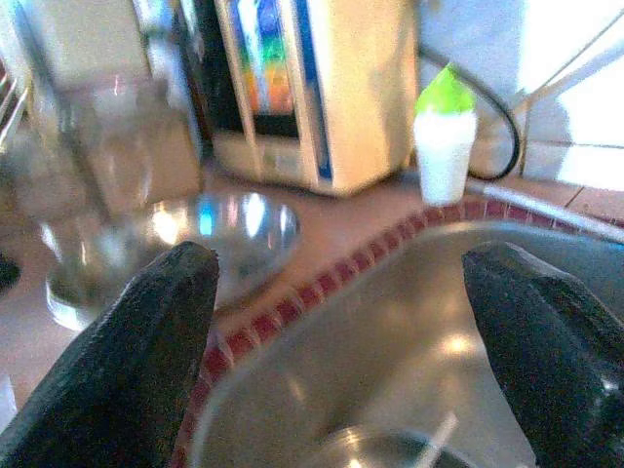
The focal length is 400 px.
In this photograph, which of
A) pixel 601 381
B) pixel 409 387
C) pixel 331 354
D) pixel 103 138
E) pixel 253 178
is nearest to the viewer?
pixel 601 381

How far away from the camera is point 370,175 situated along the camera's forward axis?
0.373 metres

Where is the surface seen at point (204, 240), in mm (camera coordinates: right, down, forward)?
(-91, 9, 330)

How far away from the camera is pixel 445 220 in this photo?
34.2 centimetres

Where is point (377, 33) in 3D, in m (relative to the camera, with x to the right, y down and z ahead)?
(0.058, -0.174, 0.344)

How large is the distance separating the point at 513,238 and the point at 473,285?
263mm

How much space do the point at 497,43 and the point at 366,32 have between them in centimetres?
13.3

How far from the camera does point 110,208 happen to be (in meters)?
0.404

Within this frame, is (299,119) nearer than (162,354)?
No

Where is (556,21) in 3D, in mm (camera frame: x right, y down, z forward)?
(208, -177, 329)

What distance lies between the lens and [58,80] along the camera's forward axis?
14.38 inches

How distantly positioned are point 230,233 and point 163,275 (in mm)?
253

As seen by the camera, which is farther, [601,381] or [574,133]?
[574,133]

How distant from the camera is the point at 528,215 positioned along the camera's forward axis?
319 mm

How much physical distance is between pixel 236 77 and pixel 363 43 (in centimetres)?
13.9

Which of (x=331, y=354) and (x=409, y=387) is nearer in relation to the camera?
(x=331, y=354)

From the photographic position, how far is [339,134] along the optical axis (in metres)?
0.343

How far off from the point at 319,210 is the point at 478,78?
0.679 feet

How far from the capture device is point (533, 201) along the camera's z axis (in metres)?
0.322

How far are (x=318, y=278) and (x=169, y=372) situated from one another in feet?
0.711

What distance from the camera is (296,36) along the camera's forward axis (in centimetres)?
32.2

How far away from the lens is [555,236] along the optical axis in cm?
29.9

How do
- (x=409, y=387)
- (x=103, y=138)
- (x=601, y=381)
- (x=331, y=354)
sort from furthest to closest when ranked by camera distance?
1. (x=103, y=138)
2. (x=409, y=387)
3. (x=331, y=354)
4. (x=601, y=381)
